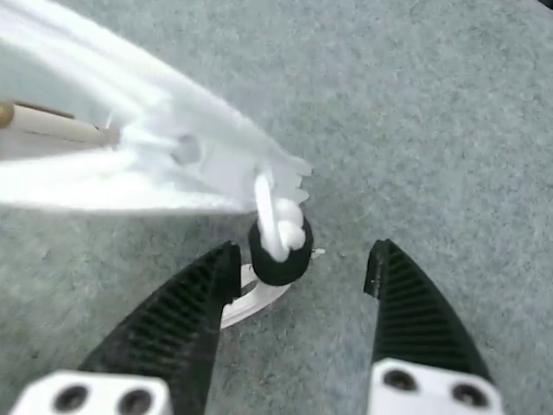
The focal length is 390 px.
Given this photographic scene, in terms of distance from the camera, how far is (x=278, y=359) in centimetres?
25.4

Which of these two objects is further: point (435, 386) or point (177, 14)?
point (177, 14)

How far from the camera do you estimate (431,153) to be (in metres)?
0.303

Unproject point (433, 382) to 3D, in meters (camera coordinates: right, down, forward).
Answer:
(0.030, 0.034, 0.077)

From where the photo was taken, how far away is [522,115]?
32.1 centimetres

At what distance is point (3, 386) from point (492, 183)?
0.361m

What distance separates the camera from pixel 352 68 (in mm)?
313

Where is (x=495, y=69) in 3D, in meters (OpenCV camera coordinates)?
(0.179, -0.116, 0.329)

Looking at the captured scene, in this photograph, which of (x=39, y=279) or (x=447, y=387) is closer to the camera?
(x=447, y=387)

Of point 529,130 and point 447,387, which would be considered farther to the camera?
point 529,130

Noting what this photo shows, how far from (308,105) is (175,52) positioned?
10.9cm

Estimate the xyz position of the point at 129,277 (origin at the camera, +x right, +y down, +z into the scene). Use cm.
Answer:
(-10.1, 4.6, 25.6)

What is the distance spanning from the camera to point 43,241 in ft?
0.838

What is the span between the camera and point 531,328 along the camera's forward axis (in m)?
0.278

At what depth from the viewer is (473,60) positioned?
32.8 centimetres

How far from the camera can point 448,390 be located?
7.6cm

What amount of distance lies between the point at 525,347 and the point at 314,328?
151mm

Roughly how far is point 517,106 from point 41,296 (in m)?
0.381

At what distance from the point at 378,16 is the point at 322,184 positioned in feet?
0.519

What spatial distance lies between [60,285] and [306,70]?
233 millimetres

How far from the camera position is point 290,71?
0.307m
